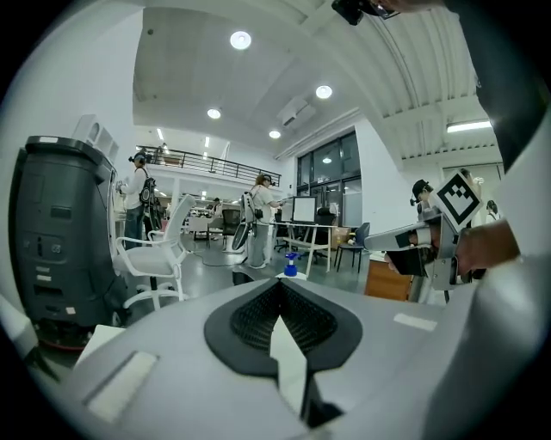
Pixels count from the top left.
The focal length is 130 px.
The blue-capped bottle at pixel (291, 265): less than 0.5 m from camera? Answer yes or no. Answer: Yes
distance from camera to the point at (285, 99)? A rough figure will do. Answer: About 4.0 m
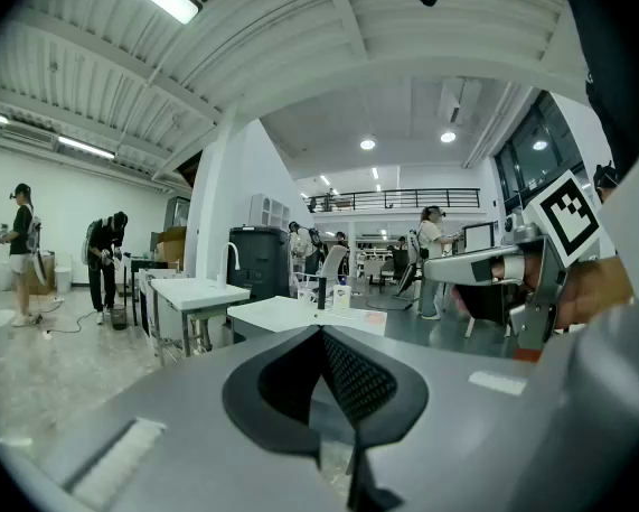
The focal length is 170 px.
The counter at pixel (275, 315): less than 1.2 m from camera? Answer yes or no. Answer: Yes
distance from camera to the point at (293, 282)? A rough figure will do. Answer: About 1.8 m
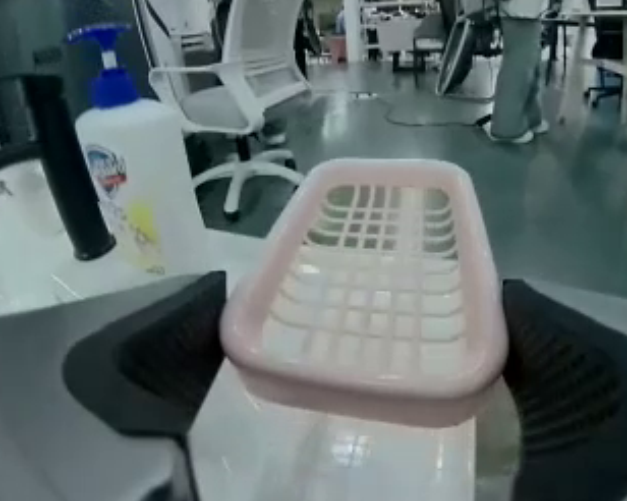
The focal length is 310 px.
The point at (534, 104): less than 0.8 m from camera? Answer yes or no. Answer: No
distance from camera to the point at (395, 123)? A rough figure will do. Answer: About 1.9 m
